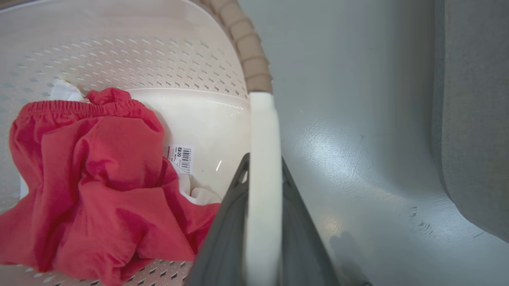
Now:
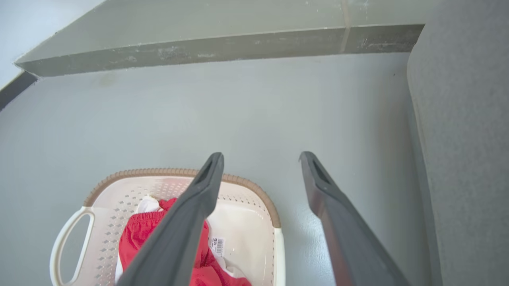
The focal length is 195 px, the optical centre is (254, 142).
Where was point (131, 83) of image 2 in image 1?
out of view
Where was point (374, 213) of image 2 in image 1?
[396, 30]
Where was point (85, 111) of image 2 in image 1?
out of view
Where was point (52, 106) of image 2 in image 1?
out of view
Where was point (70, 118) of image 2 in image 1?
out of view
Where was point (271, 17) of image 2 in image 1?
out of view
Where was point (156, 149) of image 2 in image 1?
out of view
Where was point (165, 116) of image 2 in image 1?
out of view
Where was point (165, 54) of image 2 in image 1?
out of view
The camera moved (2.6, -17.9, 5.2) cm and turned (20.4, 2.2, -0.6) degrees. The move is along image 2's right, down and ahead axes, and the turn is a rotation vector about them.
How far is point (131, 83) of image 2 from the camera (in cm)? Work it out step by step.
Match in image 1: out of view, so can't triangulate
Depth ≈ 54.3 cm
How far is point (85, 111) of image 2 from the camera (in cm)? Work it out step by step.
Match in image 1: out of view, so can't triangulate
Depth ≈ 53.9 cm
